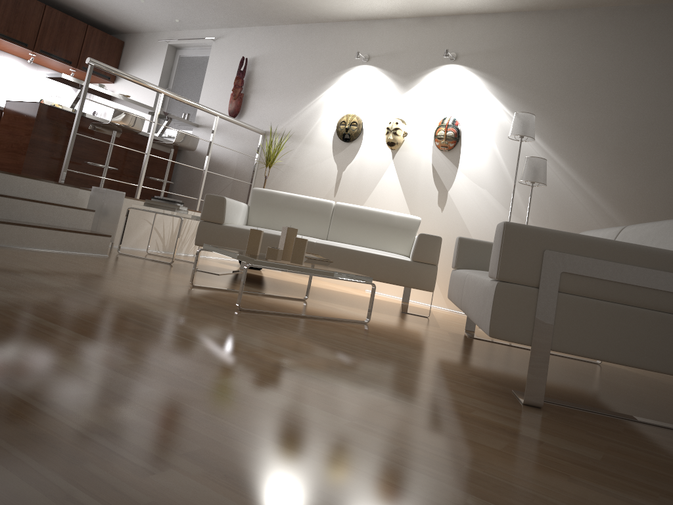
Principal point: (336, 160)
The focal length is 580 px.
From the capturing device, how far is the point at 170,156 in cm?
658

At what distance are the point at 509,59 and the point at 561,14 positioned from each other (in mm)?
583

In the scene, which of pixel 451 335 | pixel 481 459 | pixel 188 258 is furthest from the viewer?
pixel 188 258

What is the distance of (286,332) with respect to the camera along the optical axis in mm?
2372

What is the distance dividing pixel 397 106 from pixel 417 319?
255 cm

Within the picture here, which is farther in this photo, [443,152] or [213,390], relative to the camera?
[443,152]

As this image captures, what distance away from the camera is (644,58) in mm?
4696

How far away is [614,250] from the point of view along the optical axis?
1900 millimetres

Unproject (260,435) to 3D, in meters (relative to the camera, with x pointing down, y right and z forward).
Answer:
(0.54, -0.15, 1.13)

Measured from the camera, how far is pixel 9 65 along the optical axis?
25.1 ft

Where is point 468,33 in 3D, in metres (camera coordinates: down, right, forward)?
(-1.22, 1.27, 5.57)

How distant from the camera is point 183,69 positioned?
781 cm

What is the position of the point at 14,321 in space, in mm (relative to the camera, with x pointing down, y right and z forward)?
(470, -938, 1675)

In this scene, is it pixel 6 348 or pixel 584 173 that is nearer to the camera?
pixel 6 348

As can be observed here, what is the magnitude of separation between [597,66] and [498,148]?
1062mm

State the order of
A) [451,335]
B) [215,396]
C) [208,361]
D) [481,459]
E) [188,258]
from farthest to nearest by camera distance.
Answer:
1. [188,258]
2. [451,335]
3. [208,361]
4. [215,396]
5. [481,459]

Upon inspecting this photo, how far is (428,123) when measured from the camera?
558 centimetres

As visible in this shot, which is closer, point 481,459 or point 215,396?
point 481,459

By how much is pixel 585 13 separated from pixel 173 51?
5.32m

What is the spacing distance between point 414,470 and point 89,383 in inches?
28.1

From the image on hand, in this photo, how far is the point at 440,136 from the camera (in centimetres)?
541

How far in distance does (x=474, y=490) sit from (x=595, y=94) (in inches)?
173

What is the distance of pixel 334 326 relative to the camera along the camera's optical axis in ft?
9.19
